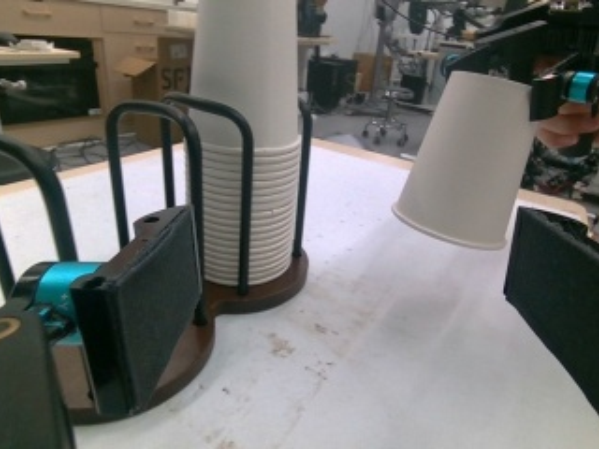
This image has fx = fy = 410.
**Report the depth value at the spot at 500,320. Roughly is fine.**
28 centimetres

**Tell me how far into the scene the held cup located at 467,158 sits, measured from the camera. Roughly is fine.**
23 centimetres

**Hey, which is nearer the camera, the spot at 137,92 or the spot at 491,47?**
the spot at 491,47

